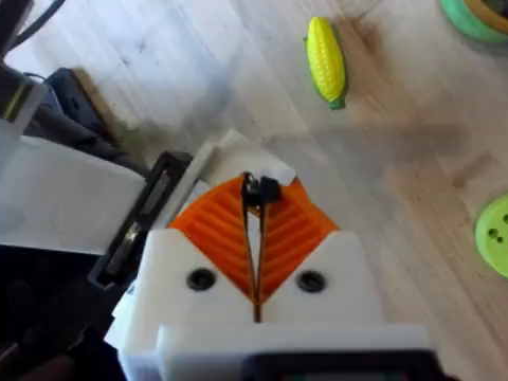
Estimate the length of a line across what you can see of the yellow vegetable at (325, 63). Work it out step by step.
Physical size ≈ 3.5 cm
Edges: (309, 67), (344, 59)
Size in pixels = √((344 - 309)² + (67 - 59)²) = 36 px
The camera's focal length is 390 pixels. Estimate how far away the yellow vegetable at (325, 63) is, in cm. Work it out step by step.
Depth = focal length × physical size / size in pixels = 390 × 3.5 / 36 = 37.9 cm
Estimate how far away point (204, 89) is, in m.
0.442
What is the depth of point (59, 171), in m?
0.210
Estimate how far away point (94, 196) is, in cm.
23.2
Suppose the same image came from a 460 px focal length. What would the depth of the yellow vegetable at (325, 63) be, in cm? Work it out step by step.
Depth = focal length × physical size / size in pixels = 460 × 3.5 / 36 = 44.7 cm
